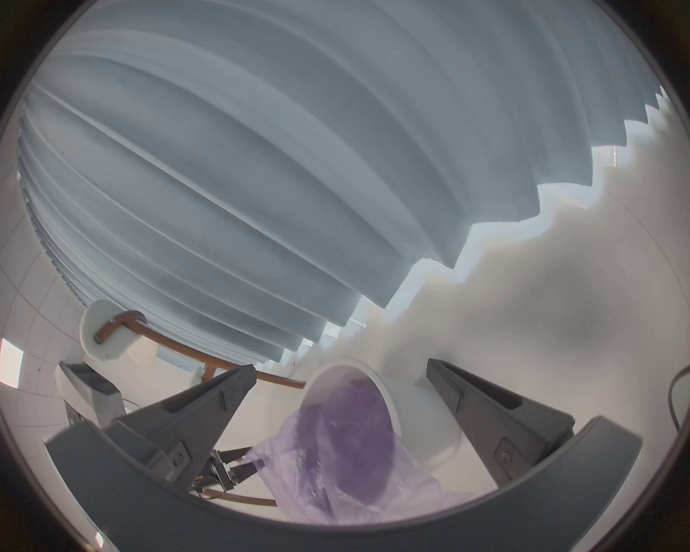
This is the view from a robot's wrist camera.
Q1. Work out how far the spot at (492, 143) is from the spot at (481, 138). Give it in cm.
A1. 2.0 cm

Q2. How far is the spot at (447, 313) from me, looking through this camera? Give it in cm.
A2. 39.1 cm

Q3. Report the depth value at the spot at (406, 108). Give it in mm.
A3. 231 mm

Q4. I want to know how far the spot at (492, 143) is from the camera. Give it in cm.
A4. 21.4 cm

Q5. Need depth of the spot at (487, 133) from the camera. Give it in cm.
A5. 20.4 cm

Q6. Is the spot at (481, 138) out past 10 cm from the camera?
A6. yes

